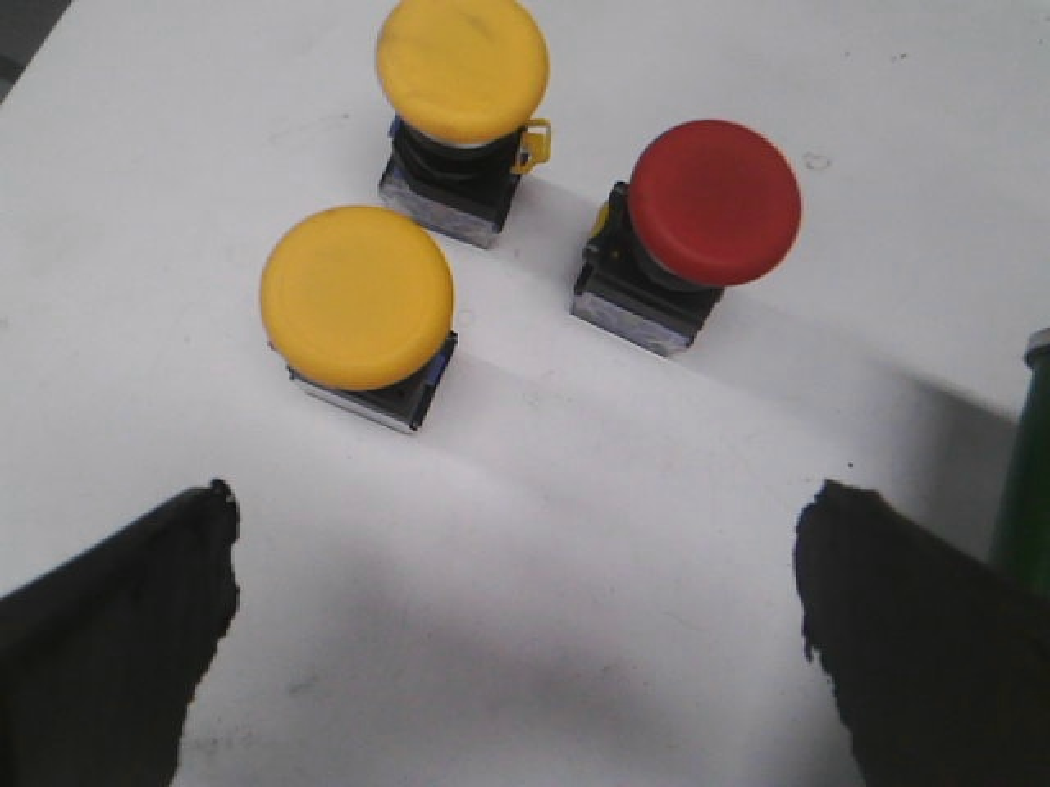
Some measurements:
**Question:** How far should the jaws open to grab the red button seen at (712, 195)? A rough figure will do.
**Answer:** About 4 centimeters

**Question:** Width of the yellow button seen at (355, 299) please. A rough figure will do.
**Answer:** About 4 centimeters

